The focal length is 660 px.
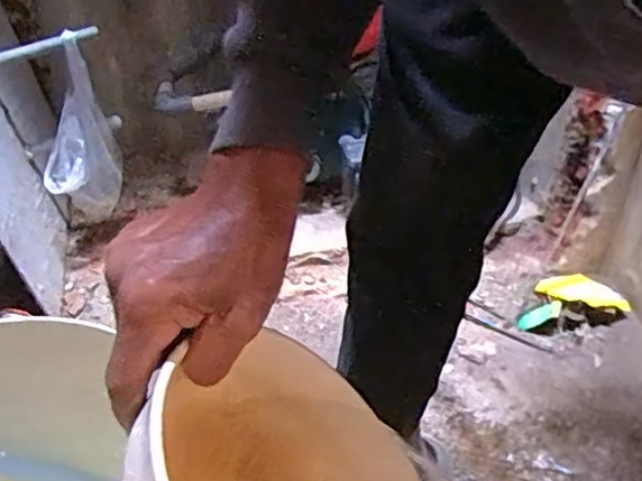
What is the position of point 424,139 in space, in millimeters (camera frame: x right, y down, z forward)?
(72, -74, 492)

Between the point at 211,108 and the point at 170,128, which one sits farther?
the point at 170,128

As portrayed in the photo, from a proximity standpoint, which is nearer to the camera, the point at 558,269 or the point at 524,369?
the point at 524,369

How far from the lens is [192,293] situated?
298 mm

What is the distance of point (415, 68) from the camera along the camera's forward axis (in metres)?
0.45

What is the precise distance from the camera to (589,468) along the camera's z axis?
0.86 metres

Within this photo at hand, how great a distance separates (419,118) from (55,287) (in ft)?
2.38

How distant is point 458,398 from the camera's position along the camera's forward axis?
3.049ft

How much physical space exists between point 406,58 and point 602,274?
780 millimetres

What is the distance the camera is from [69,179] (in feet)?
3.24

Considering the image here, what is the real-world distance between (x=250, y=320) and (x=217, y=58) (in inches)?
41.94

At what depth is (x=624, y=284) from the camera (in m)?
1.08

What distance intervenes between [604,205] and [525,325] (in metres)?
0.23

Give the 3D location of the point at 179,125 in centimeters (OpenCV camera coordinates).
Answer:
(-29.4, -23.8, 132.3)

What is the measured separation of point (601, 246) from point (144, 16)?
912 mm

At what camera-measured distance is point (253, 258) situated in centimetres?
31.0

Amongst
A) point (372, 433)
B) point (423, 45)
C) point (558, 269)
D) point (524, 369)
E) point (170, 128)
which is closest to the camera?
point (372, 433)

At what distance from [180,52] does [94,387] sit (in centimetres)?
97.2

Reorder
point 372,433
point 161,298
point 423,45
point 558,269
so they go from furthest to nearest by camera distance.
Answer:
point 558,269
point 423,45
point 372,433
point 161,298

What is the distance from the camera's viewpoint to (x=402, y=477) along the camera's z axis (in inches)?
14.98

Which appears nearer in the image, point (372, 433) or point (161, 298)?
point (161, 298)

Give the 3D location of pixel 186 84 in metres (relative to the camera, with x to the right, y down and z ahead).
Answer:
(-0.261, -0.302, 1.243)

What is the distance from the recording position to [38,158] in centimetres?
104.5
